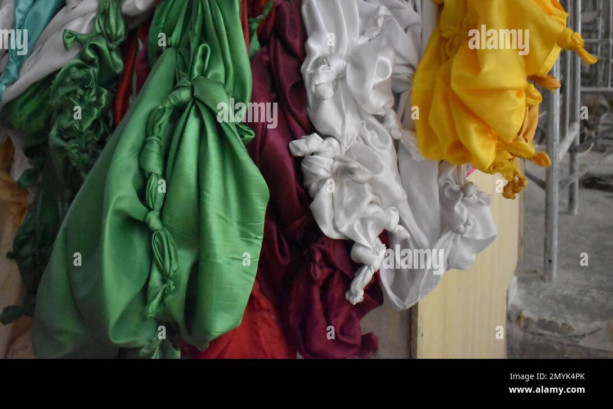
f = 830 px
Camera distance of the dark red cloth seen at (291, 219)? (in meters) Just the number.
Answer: 1.50
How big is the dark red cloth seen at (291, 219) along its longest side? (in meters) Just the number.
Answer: 0.65
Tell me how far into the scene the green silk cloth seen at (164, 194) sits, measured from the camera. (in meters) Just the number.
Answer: 1.42
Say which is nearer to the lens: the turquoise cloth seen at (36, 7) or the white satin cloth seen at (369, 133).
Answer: white satin cloth
